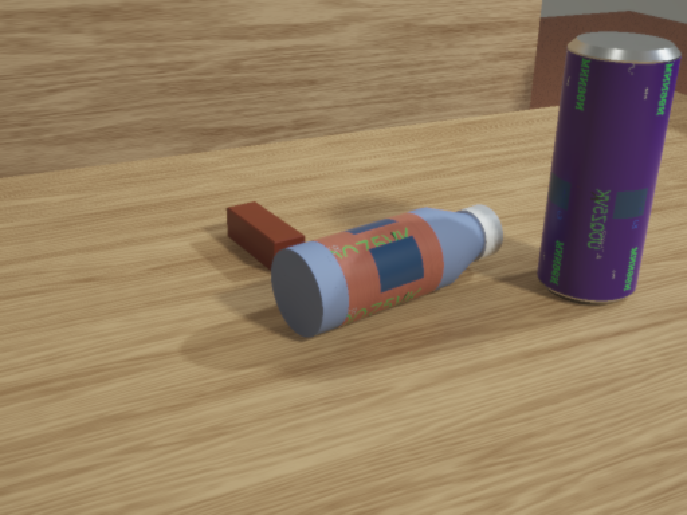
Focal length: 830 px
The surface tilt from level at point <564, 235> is 90°.
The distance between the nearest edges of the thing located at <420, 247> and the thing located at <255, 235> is 3 cm.
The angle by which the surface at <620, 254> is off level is 90°.
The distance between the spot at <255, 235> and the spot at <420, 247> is 11 cm.
